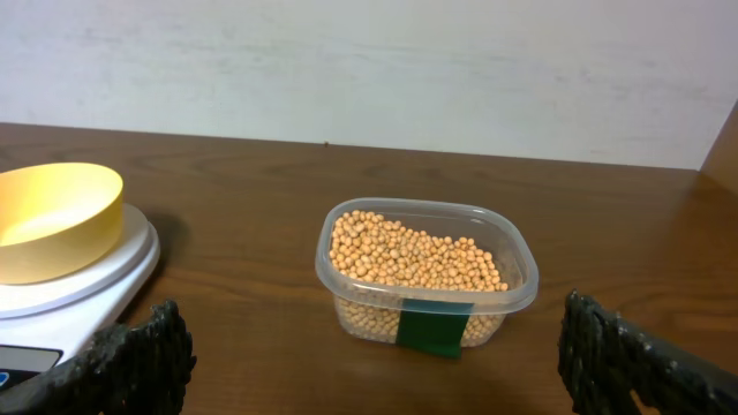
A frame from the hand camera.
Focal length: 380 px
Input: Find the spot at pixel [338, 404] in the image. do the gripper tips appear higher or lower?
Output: higher
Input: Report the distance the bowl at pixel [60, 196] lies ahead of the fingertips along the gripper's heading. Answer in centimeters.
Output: around 22.3 cm
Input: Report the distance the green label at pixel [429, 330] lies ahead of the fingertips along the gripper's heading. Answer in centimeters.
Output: around 13.4 cm
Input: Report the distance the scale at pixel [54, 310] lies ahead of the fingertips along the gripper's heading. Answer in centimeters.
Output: around 13.6 cm
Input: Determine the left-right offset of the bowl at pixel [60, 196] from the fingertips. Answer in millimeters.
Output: left 267 mm
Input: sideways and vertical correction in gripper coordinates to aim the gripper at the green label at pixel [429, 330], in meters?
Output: right 0.045 m, down 0.120 m
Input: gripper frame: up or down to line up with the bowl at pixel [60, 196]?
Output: down
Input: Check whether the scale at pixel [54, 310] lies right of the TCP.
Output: no
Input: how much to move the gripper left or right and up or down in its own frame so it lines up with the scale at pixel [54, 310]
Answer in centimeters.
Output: left 22.3 cm, down 10.7 cm
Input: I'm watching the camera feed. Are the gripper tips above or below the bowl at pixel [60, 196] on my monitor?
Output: below
